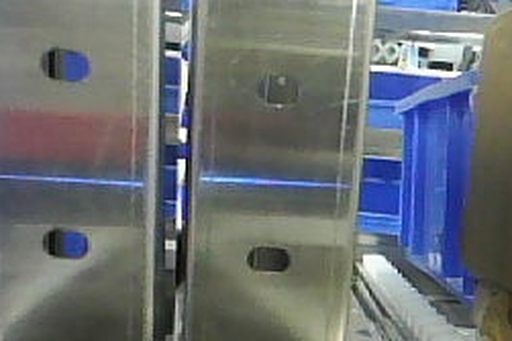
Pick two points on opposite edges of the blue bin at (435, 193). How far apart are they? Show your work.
Physical span ≈ 16.6 cm
Edges: (434, 271), (437, 84)
Apparent span = √((437 - 434)² + (271 - 84)²) = 187 px
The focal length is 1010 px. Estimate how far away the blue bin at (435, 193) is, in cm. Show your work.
Distance from the camera = focal length × physical span / apparent span = 1010 × 16.6 / 187 = 89.7 cm
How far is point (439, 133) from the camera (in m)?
0.888
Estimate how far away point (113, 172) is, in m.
0.269
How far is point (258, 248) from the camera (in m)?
0.281
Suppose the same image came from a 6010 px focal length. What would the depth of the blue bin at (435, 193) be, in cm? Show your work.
Distance from the camera = focal length × physical span / apparent span = 6010 × 16.6 / 187 = 533.5 cm
